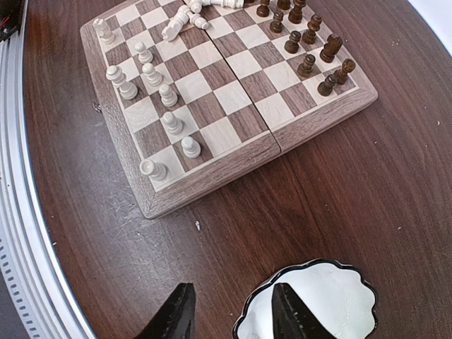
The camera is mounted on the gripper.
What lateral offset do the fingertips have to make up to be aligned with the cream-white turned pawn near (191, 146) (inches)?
1.4 to the left
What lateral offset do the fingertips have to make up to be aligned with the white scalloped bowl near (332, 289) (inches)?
3.7 to the right
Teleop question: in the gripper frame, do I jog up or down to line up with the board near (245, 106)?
up
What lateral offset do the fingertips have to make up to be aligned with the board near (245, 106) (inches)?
0.5 to the right
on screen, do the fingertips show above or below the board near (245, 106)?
below
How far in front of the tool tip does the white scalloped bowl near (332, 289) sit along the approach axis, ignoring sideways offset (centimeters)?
6.6
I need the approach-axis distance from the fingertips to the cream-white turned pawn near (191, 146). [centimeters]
13.0
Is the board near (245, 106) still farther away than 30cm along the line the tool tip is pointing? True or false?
false
